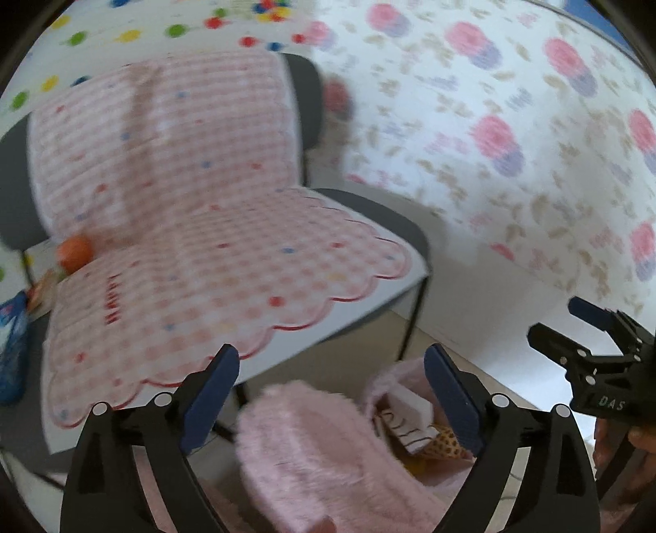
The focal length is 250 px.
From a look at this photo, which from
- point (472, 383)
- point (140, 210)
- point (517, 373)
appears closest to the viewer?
point (472, 383)

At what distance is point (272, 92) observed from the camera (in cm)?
42.5

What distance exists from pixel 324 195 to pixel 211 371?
1.652ft

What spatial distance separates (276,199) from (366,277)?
0.301 meters

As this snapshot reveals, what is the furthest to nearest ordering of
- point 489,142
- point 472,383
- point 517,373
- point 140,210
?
point 517,373 → point 489,142 → point 140,210 → point 472,383

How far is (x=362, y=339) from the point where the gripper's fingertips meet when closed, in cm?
71.4

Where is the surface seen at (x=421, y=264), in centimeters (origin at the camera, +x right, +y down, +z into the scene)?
(14.4, -2.3, 38.2)

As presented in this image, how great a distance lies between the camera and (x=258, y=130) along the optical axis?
1.483ft

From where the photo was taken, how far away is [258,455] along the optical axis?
17.8 centimetres

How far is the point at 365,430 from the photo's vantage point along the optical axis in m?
0.227

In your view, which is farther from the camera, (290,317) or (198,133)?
(198,133)

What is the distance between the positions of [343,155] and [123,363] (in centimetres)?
79.8

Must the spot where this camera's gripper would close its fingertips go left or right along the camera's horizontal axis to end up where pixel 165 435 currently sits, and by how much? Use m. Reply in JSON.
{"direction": "left", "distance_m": 0.046}

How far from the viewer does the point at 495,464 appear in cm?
4.0

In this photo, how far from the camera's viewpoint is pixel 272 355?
0.819ft

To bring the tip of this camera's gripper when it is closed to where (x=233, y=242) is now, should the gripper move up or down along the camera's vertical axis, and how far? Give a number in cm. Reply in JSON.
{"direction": "up", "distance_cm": 9.2}

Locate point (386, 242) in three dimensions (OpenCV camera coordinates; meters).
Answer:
(0.092, -0.060, 0.400)

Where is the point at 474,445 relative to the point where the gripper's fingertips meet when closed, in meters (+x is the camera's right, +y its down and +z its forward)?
(0.045, 0.017, -0.074)

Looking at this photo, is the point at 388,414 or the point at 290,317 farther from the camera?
the point at 388,414

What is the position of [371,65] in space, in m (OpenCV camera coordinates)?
(0.118, -0.615, 0.528)

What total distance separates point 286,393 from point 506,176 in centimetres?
63.1

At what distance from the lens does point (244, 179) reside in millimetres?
496

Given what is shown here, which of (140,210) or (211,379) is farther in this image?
(140,210)

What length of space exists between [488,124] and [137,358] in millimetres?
761

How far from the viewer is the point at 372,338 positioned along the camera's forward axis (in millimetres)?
828

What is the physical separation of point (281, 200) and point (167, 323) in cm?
36.8

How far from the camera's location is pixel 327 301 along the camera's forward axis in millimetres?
297
